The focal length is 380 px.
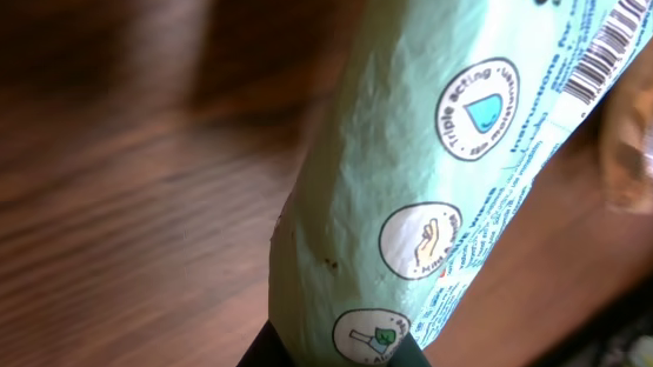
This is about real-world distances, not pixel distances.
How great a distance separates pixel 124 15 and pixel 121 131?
0.103ft

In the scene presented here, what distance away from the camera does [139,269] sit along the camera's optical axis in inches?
5.31

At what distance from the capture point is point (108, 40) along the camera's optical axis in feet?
0.33

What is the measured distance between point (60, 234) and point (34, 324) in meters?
0.04

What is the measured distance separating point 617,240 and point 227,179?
0.35m

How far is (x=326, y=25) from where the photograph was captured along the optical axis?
124mm

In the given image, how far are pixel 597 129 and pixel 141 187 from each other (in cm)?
24.8

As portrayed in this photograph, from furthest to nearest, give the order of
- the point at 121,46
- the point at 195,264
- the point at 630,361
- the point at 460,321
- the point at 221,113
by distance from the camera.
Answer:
the point at 630,361, the point at 460,321, the point at 195,264, the point at 221,113, the point at 121,46

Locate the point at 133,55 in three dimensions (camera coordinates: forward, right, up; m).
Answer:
(0.104, -0.052, 0.034)

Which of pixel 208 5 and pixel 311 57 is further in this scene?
pixel 311 57

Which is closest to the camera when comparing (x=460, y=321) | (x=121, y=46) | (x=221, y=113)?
(x=121, y=46)

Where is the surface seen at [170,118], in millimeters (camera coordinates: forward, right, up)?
(116, -47, 20)

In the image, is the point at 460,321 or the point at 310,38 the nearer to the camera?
the point at 310,38

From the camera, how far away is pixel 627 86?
0.645ft

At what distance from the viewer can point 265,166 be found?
0.14m

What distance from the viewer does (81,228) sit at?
119mm

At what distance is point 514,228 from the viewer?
9.37 inches

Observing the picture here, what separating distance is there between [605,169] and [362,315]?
0.23 metres

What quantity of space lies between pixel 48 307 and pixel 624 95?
0.899 feet

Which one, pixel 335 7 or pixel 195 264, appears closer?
pixel 335 7

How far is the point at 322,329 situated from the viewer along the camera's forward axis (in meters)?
0.06

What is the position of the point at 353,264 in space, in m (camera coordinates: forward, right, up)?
(0.059, 0.004, -0.012)

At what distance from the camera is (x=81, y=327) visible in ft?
0.44
